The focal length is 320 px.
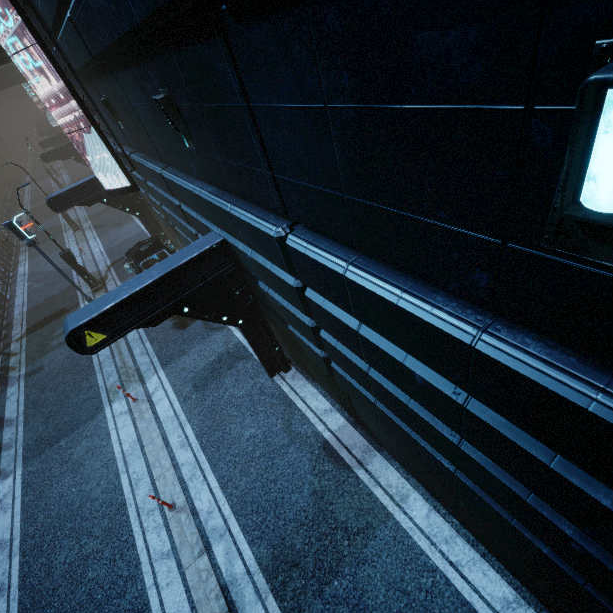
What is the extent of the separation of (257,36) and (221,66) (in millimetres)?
917

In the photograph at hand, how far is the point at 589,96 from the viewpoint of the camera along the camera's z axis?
1.18 m

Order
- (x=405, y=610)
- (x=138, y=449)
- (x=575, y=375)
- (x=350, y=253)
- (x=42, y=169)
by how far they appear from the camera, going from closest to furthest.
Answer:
(x=575, y=375) → (x=350, y=253) → (x=405, y=610) → (x=138, y=449) → (x=42, y=169)

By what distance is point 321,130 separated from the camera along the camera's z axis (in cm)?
272

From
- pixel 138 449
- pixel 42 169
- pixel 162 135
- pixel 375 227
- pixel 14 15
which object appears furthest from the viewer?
pixel 42 169

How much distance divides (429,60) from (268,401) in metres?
9.04

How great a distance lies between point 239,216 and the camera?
17.3 feet

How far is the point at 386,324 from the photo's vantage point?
3360mm

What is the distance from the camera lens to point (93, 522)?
27.4 ft

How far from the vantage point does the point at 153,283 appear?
6.44 m

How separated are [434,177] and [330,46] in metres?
1.12

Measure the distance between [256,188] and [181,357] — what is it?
9122 mm

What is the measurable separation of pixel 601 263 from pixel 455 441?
2810 mm

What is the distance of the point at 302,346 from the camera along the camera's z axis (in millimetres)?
7164

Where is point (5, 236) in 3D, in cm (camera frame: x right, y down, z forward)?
(-2500, -581, 2681)

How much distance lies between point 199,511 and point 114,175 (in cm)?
1500

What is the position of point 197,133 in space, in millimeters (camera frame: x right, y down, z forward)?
(-1735, -2756, 5151)

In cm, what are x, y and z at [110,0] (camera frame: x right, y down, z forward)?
(-252, -394, 420)

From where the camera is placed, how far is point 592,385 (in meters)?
1.94

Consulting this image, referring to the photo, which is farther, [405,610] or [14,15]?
[14,15]

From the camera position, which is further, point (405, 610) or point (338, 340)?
point (405, 610)

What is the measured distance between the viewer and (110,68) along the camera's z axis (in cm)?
713

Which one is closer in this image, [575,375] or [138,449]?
[575,375]
